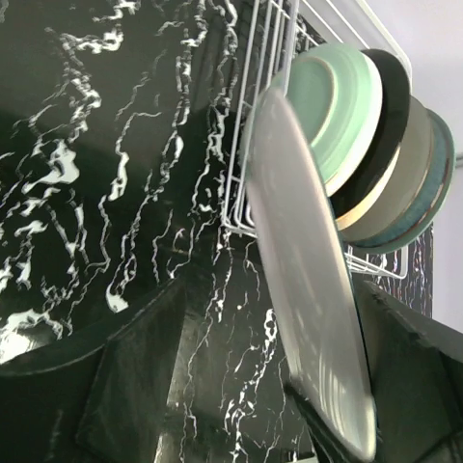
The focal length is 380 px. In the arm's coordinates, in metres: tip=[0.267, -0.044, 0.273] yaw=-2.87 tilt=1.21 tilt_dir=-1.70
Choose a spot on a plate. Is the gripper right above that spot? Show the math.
Plate: pixel (335, 94)
Spot straight below the gripper: (272, 283)
Gap right in the image ≈ 0.179 m
Gap up in the image ≈ 0.196 m
Image right, in the arm's axes = (cos(yaw), sin(yaw)) = (cos(-2.87), sin(-2.87)) = (-0.963, -0.268)
Image up, in the arm's axes = (-sin(yaw), cos(yaw)) = (0.268, -0.963)
Move = gap right × image right + gap up × image up = 0.179 × (-0.963, -0.268) + 0.196 × (0.268, -0.963) = (-0.120, -0.237) m
Goal = tip + move = (0.267, -0.044) + (-0.120, -0.237) = (0.147, -0.281) m
Distance to move = √((-0.120)² + (-0.237)²) = 0.266 m
Lined up (within 0.02 m)? 0.266 ≥ 0.02, so no
